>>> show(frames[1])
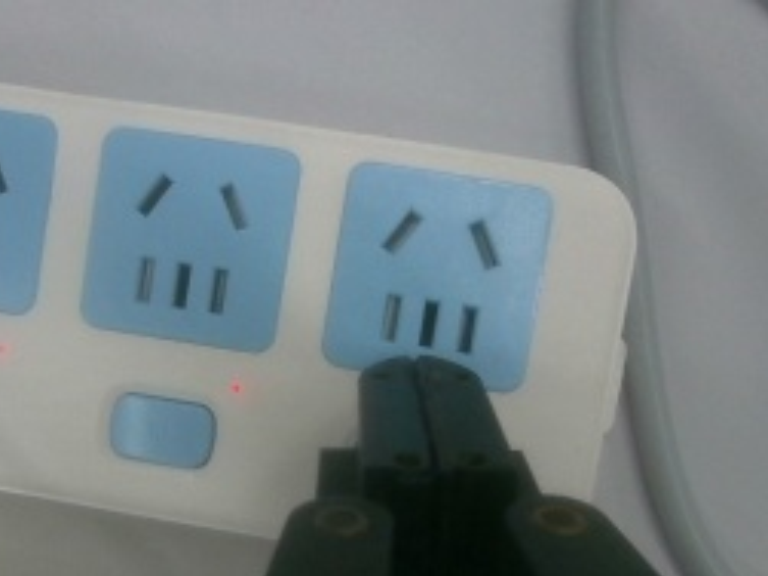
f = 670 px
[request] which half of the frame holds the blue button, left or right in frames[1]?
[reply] left
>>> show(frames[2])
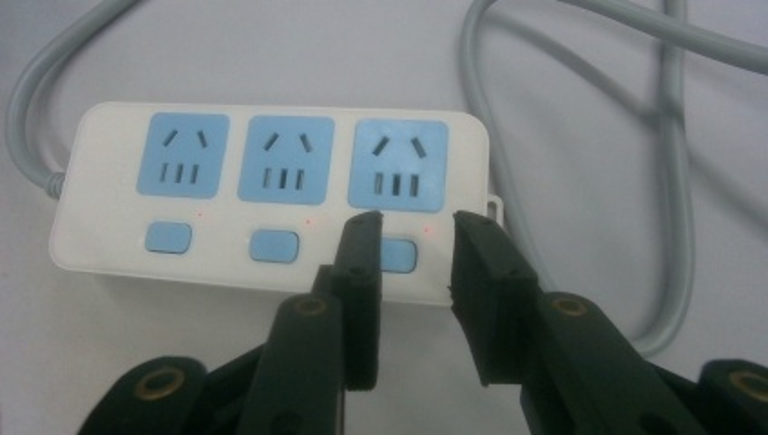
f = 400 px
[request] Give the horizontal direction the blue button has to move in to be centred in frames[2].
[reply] right
